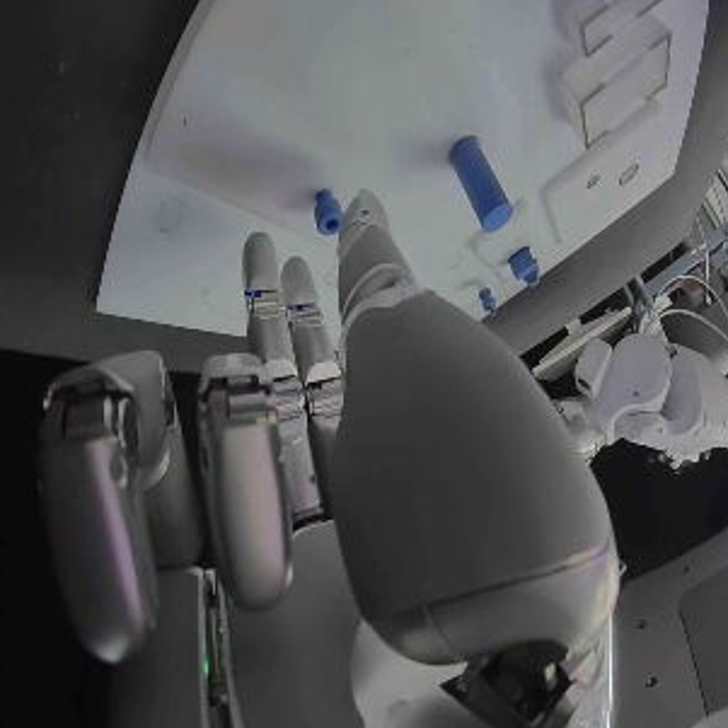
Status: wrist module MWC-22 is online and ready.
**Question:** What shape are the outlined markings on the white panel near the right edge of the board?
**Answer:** Small circles or ovals

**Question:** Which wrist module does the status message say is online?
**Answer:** MWC-22

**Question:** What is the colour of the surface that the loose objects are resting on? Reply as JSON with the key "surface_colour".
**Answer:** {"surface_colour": "white"}

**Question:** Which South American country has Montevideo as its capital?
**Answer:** Uruguay

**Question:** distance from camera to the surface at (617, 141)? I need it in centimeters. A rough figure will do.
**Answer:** 17 centimetres.

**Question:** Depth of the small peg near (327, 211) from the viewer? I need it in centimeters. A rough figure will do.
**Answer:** 13 centimetres.

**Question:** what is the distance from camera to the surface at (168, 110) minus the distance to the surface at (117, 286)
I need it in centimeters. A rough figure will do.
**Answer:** -7 centimetres.

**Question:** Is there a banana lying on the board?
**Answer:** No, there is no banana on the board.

